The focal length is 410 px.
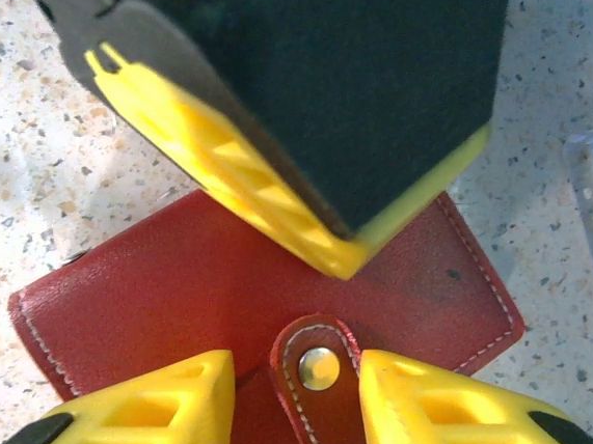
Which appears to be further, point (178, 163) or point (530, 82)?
point (530, 82)

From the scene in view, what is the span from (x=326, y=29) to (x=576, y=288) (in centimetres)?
12.5

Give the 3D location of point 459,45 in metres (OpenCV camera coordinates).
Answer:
(0.023, -0.025, 0.057)

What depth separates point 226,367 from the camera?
83mm

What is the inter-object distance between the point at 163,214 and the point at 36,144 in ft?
0.148

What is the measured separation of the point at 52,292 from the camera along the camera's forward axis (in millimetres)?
90

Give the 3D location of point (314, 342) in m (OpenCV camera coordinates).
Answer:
(0.004, 0.029, 0.097)

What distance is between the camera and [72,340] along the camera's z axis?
90 millimetres

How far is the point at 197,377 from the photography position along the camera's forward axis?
0.076 m

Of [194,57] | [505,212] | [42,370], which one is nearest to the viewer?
[194,57]

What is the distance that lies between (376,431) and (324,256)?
0.035 meters

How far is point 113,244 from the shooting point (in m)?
0.093

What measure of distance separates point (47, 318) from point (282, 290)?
0.176 feet

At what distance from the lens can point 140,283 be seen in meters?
0.093

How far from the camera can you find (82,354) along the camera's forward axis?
9.0 centimetres

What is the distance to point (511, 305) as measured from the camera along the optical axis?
4.24 inches

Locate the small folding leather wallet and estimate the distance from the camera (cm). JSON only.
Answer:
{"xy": [218, 279], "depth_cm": 9.7}

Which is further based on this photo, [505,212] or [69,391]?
[505,212]
